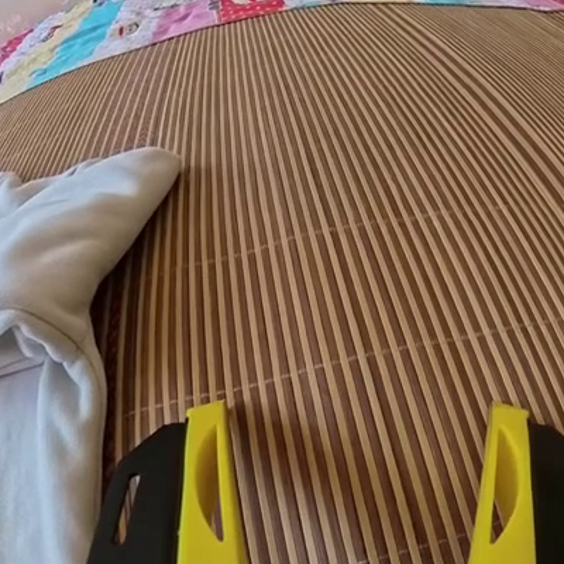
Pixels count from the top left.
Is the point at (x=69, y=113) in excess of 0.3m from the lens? Yes
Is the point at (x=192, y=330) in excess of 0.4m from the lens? No
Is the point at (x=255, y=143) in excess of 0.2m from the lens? Yes
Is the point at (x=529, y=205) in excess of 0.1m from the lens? Yes
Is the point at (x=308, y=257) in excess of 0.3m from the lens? No
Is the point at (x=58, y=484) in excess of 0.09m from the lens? Yes
